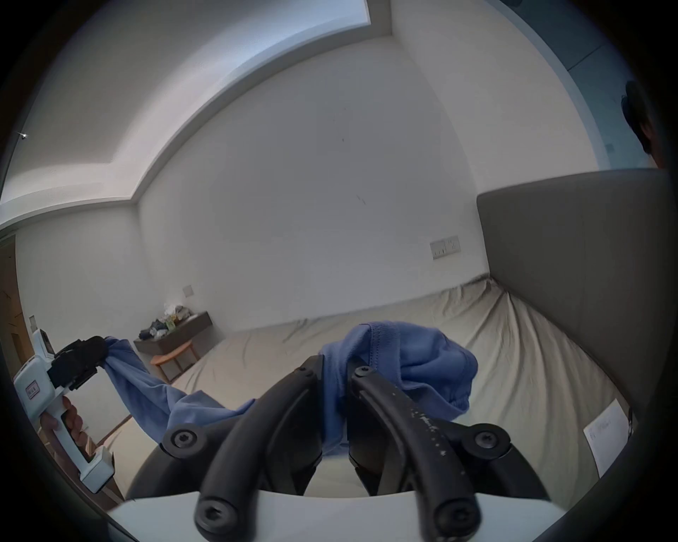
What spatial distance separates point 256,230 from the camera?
1293 mm

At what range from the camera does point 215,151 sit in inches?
47.95

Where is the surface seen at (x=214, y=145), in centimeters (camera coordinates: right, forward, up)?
(-101.5, 120.8, 102.4)

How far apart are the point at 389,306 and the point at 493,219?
0.76 m

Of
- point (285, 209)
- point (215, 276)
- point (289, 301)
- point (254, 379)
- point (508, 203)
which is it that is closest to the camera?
point (508, 203)

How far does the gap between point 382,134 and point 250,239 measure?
3.631 feet

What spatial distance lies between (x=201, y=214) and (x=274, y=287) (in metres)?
0.91

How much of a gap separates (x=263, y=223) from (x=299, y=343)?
81.2 centimetres

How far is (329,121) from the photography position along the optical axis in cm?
101.4

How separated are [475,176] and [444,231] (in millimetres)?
380

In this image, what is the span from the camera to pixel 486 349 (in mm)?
530

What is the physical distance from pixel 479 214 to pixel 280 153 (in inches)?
49.86

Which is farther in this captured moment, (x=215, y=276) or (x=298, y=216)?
(x=215, y=276)

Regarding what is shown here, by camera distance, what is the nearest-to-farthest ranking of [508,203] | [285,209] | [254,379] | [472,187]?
1. [508,203]
2. [254,379]
3. [472,187]
4. [285,209]

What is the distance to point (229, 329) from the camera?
5.246 feet

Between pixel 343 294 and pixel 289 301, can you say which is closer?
pixel 343 294

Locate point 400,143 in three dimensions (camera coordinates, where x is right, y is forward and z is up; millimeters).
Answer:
(349, 964, 737)

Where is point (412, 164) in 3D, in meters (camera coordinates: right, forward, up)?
(0.412, 0.983, 0.603)

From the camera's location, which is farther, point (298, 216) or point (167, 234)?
point (167, 234)

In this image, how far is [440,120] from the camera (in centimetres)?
86.3

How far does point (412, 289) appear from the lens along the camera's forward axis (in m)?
1.16

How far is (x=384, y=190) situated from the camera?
3.464ft

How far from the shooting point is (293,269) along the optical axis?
1.30m
